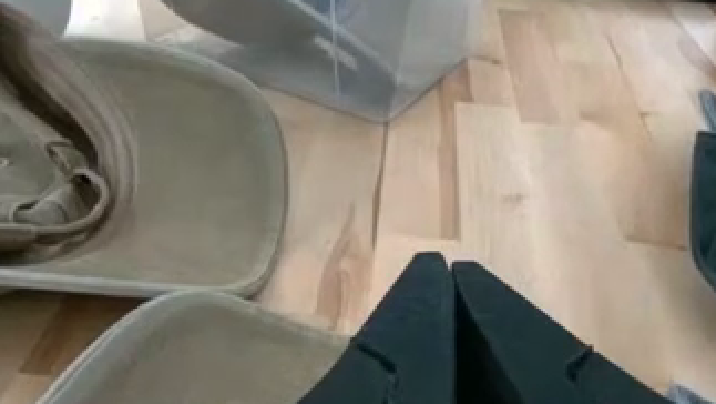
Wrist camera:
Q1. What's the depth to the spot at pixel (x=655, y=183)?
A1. 454 millimetres.

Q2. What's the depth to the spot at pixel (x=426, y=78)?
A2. 542 millimetres.

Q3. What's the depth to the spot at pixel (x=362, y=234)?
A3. 380 millimetres.

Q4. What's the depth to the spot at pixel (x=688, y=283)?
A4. 366 millimetres.

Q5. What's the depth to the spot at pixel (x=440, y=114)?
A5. 511 millimetres.

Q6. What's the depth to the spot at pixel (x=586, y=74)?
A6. 591 millimetres.

